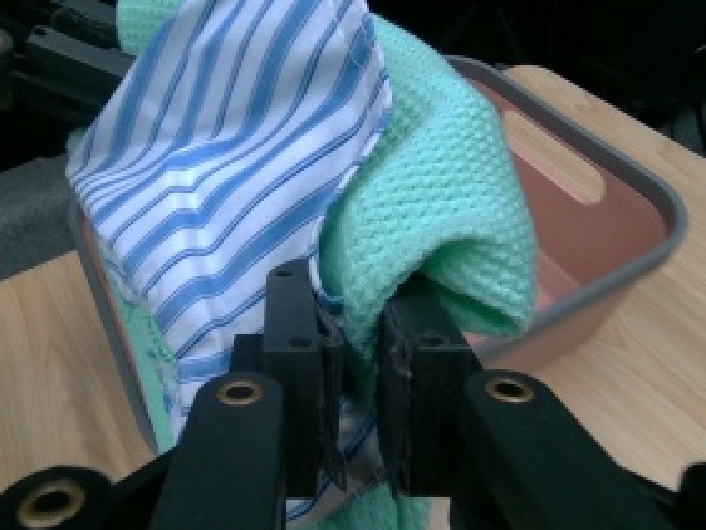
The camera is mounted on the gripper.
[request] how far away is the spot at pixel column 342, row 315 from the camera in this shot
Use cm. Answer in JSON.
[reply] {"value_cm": 9.3}
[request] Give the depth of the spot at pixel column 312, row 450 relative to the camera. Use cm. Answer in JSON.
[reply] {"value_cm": 7.6}
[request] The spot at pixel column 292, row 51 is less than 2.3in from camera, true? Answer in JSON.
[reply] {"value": false}
